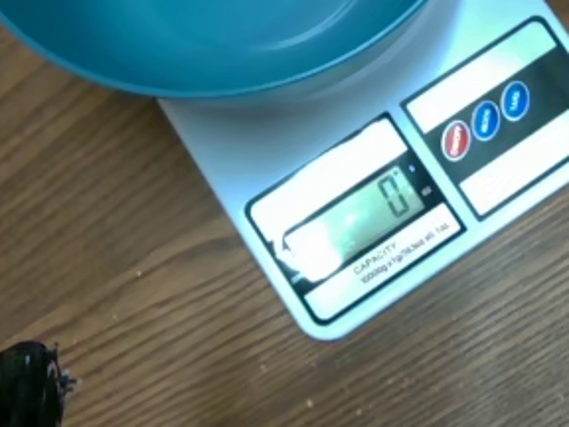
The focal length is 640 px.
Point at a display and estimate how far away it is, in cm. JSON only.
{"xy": [382, 204], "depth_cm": 24.8}
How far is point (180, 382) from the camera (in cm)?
25.5
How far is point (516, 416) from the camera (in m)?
0.248
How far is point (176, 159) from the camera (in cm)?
27.4
